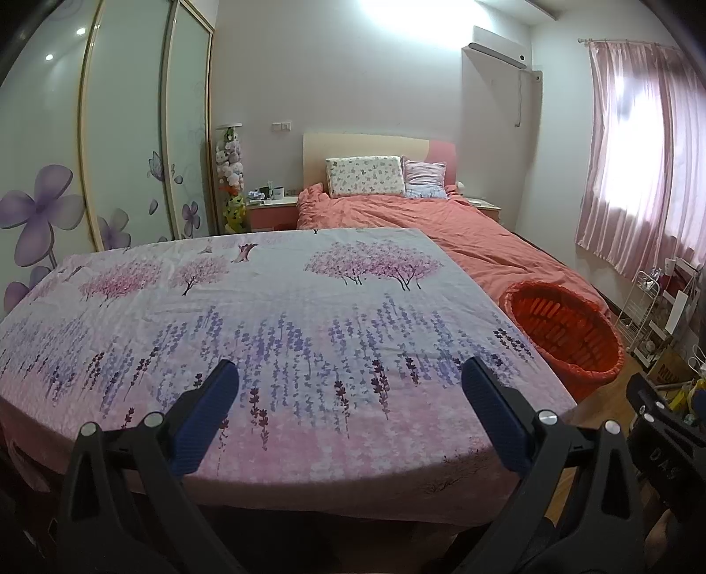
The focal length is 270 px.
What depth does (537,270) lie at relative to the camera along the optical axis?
3.606ft

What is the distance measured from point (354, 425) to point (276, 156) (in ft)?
8.040

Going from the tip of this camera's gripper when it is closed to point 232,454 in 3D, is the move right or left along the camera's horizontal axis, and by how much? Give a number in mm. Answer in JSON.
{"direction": "left", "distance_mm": 100}

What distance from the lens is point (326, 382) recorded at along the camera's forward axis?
0.858ft

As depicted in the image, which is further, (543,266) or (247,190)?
(247,190)

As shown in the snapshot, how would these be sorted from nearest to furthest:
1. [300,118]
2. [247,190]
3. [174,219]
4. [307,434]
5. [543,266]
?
[307,434] → [543,266] → [174,219] → [300,118] → [247,190]

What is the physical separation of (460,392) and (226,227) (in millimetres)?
2455

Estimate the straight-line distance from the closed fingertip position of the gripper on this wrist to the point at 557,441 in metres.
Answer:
0.099

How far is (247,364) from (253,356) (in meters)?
0.014

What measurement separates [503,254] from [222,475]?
1449 mm

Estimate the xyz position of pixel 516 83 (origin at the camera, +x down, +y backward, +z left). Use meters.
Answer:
(-2.350, -1.991, -1.895)

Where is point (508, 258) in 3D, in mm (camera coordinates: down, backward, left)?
(-154, -1212, -801)

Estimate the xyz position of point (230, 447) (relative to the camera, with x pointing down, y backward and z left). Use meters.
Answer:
(0.136, -0.185, 0.104)

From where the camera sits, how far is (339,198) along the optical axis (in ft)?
6.890

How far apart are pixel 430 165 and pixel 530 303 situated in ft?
7.193

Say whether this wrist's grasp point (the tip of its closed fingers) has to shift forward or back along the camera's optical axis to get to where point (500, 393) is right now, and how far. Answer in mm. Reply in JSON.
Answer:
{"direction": "back", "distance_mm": 50}

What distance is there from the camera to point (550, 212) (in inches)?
91.43

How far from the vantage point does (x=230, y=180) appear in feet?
6.612

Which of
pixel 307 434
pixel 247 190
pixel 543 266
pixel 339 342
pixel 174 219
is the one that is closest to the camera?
pixel 307 434

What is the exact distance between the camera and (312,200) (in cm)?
195.2

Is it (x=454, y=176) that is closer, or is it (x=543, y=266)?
(x=543, y=266)

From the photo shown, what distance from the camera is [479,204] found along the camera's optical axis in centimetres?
240.3

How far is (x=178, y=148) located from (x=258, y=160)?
84.6 centimetres

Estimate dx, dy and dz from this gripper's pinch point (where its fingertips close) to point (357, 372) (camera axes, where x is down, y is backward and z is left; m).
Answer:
(0.053, -0.143, -0.006)

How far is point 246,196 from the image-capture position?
228.2 cm

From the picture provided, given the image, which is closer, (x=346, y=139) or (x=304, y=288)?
(x=304, y=288)

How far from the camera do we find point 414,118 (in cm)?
216.9
